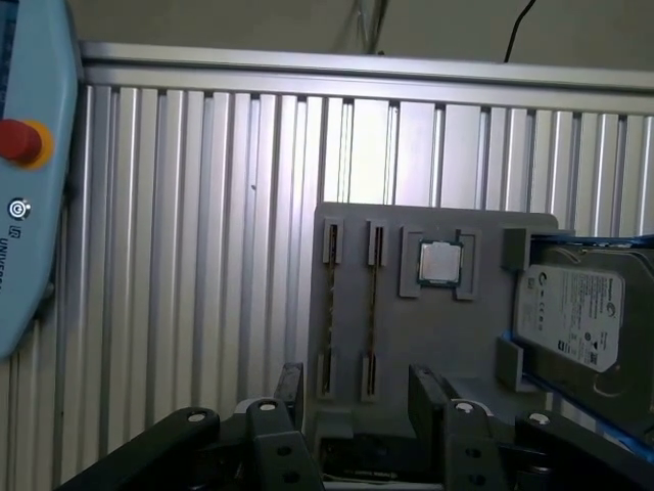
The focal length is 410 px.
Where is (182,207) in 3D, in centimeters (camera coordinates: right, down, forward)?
(-12.4, -3.6, 34.5)

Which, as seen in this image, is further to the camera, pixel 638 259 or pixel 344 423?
pixel 344 423

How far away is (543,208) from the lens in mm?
345

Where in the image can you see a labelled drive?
[573,318]

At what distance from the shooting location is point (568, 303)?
26.4 cm

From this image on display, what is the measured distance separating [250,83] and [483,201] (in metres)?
0.222

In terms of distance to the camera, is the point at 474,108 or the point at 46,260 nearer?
the point at 46,260

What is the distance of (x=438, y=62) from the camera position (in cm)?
34.1

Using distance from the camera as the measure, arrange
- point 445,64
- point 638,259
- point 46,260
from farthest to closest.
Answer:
point 445,64
point 46,260
point 638,259

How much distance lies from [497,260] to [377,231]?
4.15 inches

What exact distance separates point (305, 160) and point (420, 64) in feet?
0.415

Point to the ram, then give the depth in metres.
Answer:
(374,307), 0.336 metres

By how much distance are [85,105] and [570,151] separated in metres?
0.418

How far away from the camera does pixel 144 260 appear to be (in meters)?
0.345

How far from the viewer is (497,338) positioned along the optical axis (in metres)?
0.340

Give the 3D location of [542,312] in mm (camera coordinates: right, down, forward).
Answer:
(157, 46, 293)

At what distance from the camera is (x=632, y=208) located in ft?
1.137

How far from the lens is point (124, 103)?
13.47 inches

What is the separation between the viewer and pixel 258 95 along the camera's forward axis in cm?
34.4
